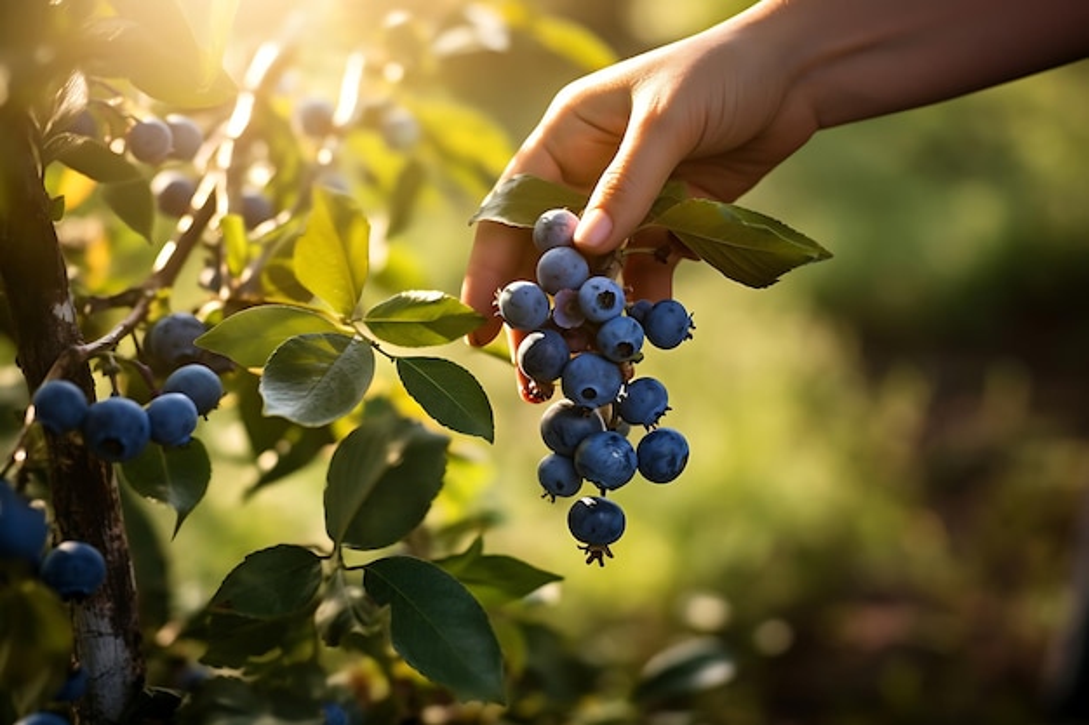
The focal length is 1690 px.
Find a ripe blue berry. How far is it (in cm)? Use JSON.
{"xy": [606, 459], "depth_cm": 41.1}
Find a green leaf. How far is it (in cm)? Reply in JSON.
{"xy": [740, 240], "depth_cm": 42.1}
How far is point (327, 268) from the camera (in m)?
0.437
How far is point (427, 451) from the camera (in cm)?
45.1
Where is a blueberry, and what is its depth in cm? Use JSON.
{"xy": [595, 525], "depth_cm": 42.4}
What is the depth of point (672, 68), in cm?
49.1
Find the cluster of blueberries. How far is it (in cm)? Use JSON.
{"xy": [594, 379], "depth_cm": 41.1}
